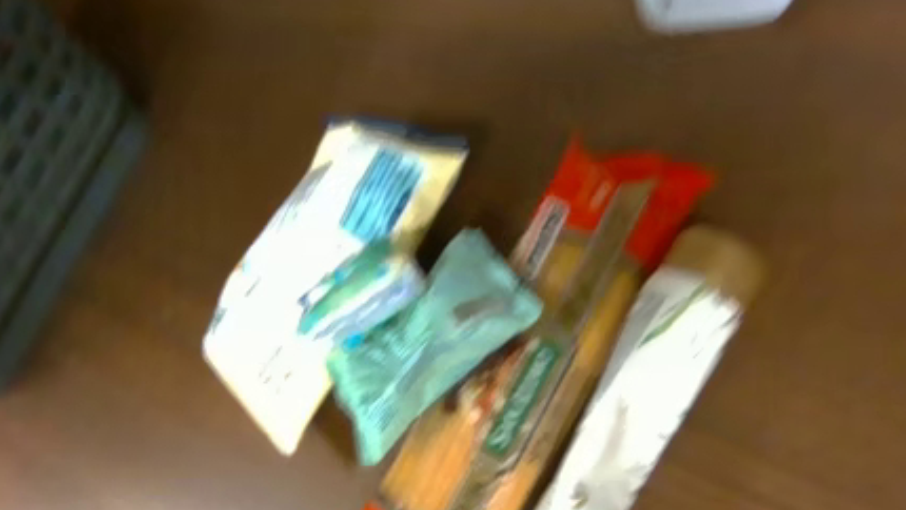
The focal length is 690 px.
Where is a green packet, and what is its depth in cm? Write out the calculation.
Location: (477, 308)
Edge pixels: (346, 410), (509, 267)
Size in the image = √((509 - 346)² + (410 - 267)²) = 217 px
Physical size ≈ 12.0 cm
Depth = focal length · physical size / size in the image = 690 · 12.0 / 217 = 38.2 cm
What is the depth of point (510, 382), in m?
0.363
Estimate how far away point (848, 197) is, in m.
0.357
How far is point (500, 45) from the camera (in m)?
0.509
